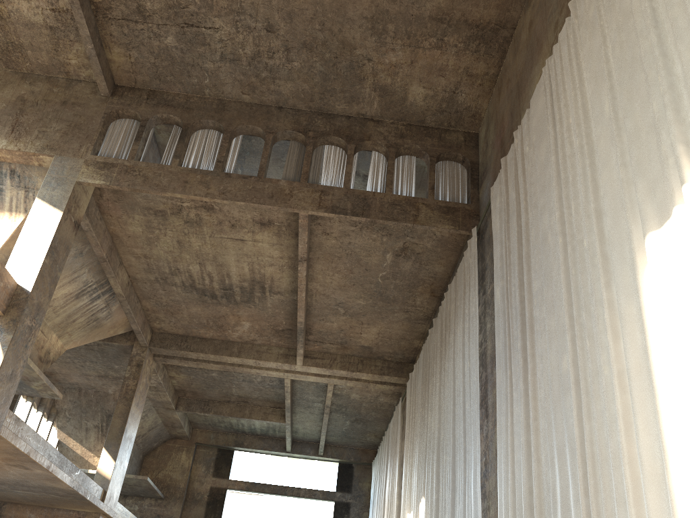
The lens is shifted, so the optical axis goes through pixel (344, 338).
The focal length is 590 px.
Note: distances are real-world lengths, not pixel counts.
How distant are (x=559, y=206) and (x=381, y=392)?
46.7 feet

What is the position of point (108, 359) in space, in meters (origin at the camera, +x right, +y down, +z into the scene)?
(-7.61, 0.64, 19.09)

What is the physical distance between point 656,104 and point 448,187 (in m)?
7.80

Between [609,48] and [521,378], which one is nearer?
[609,48]

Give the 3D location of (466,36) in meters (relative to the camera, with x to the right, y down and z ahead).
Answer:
(2.28, -5.66, 11.10)

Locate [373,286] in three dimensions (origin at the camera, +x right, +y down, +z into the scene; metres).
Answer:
(0.72, -1.31, 14.87)

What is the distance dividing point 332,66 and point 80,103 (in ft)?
17.7

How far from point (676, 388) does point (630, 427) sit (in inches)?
30.4

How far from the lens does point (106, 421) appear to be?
22157 millimetres

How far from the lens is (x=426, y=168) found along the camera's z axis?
17.0 meters

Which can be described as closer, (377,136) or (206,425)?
(377,136)

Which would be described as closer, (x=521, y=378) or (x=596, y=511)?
(x=596, y=511)

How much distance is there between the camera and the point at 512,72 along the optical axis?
10.7 m

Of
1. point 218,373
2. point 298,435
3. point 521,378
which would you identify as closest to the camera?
point 521,378

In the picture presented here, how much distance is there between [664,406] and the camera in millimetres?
4397

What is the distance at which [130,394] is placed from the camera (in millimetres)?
17252

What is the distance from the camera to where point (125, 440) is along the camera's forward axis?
55.6ft

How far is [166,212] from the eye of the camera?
42.8 feet

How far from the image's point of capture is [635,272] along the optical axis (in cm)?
500

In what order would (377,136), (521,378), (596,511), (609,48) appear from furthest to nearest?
1. (377,136)
2. (521,378)
3. (609,48)
4. (596,511)

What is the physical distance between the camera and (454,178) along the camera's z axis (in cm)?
1283

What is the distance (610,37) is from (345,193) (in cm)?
642

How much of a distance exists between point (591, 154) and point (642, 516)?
3.80 m
